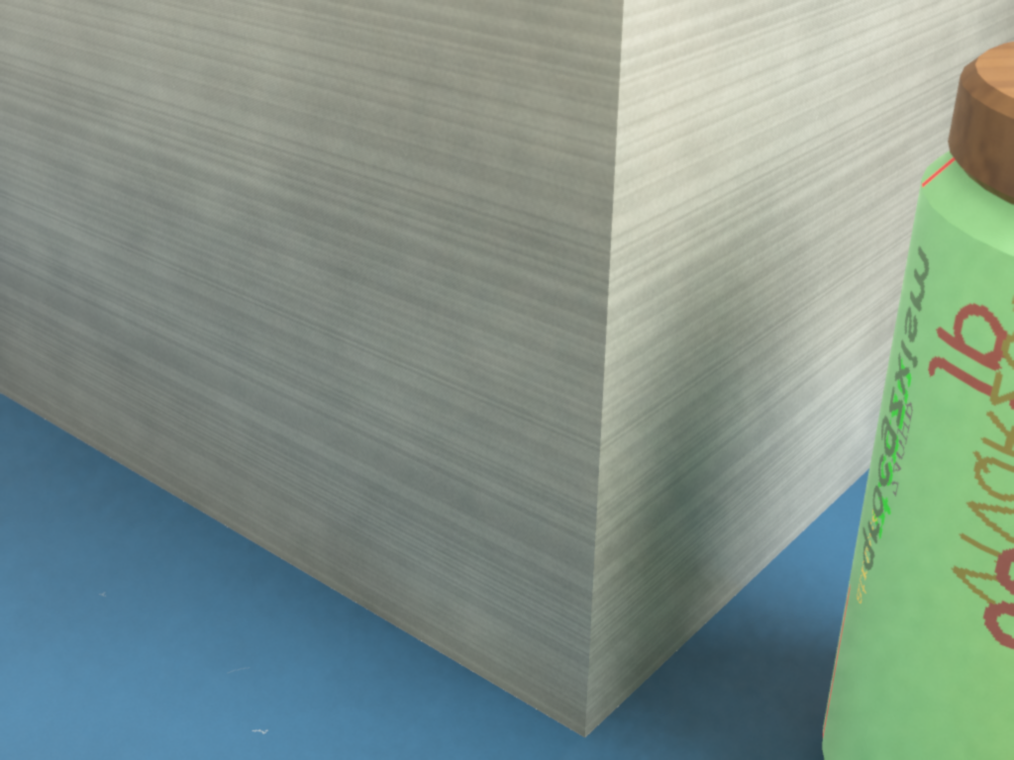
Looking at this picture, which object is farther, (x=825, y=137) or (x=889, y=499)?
(x=825, y=137)

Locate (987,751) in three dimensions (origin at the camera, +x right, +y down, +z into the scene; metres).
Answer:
(0.083, 0.065, 0.214)

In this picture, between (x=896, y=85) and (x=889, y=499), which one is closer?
(x=889, y=499)

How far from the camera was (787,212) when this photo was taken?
270 mm

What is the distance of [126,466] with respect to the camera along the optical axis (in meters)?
0.370

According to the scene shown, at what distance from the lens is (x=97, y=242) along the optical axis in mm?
331

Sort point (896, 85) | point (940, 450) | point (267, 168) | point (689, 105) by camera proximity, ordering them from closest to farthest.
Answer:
point (940, 450), point (689, 105), point (267, 168), point (896, 85)

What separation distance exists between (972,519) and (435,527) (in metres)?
0.124

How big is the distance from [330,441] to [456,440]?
44mm

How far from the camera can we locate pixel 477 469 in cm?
26.4

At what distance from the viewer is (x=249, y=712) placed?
11.05 inches

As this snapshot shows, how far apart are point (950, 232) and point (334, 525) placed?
0.566 ft

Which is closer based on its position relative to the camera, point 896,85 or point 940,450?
point 940,450

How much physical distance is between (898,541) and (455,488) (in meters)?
0.097

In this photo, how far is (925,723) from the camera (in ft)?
0.726

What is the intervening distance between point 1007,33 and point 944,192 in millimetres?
176

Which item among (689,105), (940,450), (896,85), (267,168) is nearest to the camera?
(940,450)

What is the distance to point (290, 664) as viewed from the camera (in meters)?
0.295

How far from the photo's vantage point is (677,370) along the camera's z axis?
253mm

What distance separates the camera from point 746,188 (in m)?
0.251

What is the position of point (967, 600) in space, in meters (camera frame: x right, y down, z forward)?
(0.077, 0.037, 0.205)

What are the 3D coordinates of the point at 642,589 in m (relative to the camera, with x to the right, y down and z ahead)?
(0.030, 0.047, 0.273)

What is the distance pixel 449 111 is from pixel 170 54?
0.279 ft
